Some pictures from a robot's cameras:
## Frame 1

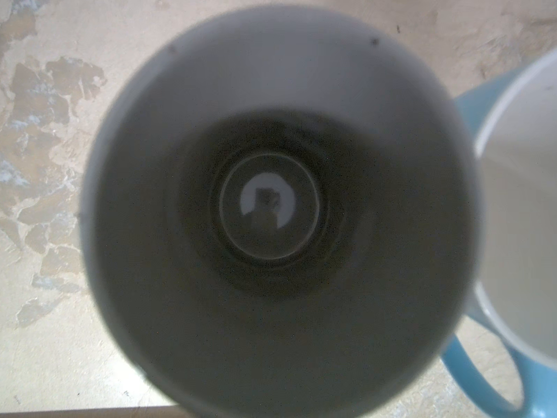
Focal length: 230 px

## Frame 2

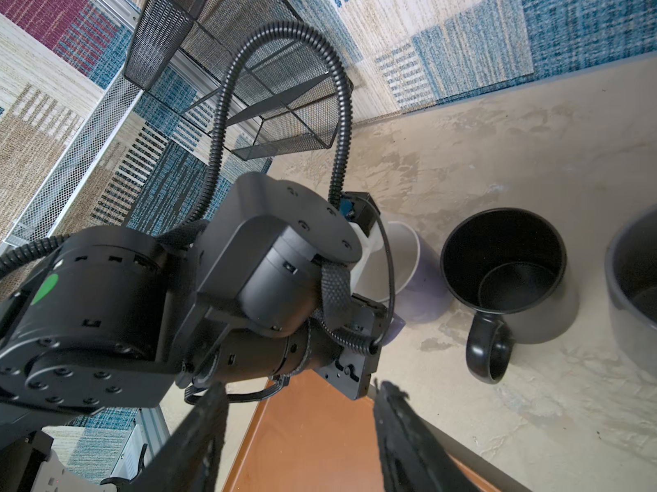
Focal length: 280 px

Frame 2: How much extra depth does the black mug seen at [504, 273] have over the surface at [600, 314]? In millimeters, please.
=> Something like 50 millimetres.
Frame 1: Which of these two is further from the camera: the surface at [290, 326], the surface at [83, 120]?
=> That would be the surface at [83, 120].
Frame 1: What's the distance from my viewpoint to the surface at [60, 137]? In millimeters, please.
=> About 149 millimetres from the camera.
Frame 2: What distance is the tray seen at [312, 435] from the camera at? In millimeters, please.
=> I'd estimate 358 millimetres.
